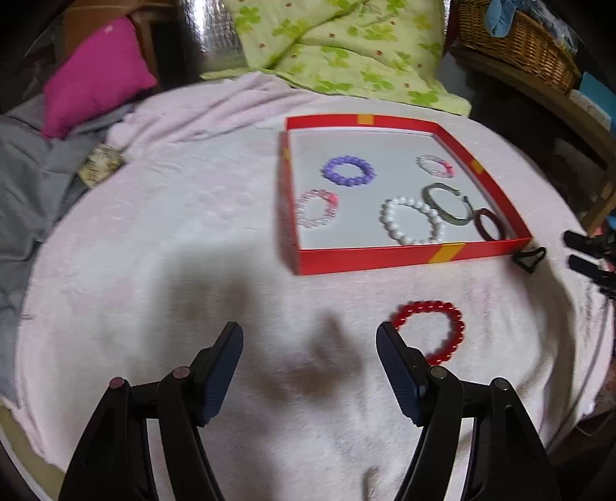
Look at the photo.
Prompt: camera to the spot at pixel x=211, y=180 distance pls
Use centimetres. A rough figure will do. Say it as you would aloud.
Response: Twenty-seven centimetres.

Prompt: Is a red-rimmed tray visible?
Response: Yes.

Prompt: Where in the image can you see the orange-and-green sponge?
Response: Not visible.

Prompt: distance from camera to the spot at pixel x=350, y=347, in centimetres? A rough figure will do. Say it as you would aloud.
Response: Sixteen centimetres.

